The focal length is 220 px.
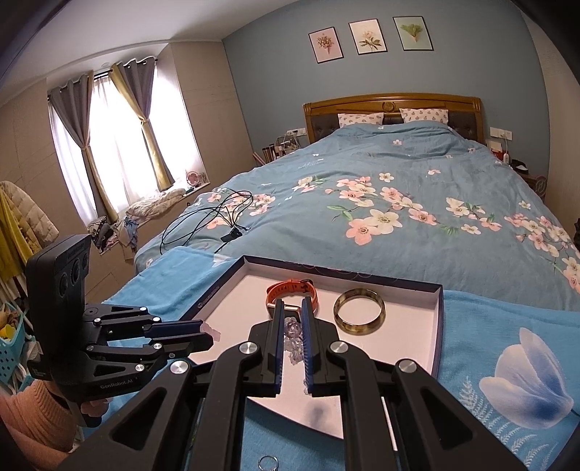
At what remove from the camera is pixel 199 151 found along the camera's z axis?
7.100 feet

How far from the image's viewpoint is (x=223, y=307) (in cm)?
31.4

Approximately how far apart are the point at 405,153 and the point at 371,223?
929mm

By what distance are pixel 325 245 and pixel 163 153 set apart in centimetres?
247.0

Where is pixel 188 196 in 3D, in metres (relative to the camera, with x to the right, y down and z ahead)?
(-1.111, -0.593, 2.181)

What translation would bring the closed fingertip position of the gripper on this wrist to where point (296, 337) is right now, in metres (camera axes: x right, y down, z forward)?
(0.003, 0.023, 0.016)

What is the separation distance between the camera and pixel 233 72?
215.1 cm

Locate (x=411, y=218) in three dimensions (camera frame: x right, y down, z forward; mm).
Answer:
(313, -84, 513)

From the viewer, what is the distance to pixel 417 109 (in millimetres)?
1400

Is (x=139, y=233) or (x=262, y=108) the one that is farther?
(x=262, y=108)

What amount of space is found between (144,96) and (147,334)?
9.203 feet

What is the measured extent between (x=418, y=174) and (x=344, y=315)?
83.3 centimetres

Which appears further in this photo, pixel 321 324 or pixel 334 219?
pixel 334 219

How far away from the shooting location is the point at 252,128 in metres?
2.607

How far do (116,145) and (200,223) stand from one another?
196.3 centimetres

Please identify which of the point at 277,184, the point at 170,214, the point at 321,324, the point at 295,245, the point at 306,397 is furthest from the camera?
the point at 170,214

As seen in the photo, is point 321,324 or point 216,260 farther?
point 216,260

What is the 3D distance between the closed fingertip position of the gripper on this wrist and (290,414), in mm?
126

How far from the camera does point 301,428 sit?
15.6 centimetres

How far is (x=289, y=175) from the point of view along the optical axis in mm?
1086

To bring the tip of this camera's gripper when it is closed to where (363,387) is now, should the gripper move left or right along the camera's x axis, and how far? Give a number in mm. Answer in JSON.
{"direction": "right", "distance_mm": 22}

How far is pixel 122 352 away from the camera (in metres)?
0.114

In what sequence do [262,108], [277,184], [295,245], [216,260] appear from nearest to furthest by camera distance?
[216,260]
[295,245]
[277,184]
[262,108]

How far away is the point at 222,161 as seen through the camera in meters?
2.455

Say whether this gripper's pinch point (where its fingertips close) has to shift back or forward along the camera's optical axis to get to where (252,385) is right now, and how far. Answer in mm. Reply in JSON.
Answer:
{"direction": "back", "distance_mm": 64}

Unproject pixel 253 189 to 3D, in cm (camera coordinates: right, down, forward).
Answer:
(-19.5, -31.8, 110.8)

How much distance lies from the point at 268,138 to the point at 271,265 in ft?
8.815
